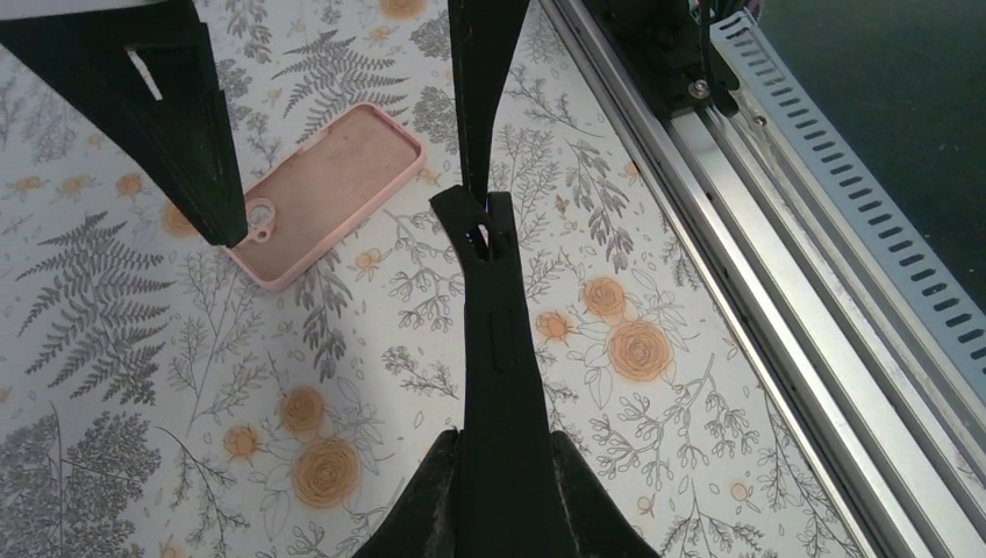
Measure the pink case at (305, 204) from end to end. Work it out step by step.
Real size: about 15.4 cm
Opposite edges: (238, 263), (399, 124)
Size in the image = sqrt((399 - 238)^2 + (263 - 124)^2) = 213 px
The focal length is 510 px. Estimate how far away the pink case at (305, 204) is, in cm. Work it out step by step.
Distance from the camera = focal length * real size / size in the image = 510 * 15.4 / 213 = 36.9 cm
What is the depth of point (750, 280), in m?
0.33
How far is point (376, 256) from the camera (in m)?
0.35
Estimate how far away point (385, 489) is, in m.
0.29
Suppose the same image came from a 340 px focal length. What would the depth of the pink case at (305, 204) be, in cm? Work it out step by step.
Distance from the camera = focal length * real size / size in the image = 340 * 15.4 / 213 = 24.6 cm
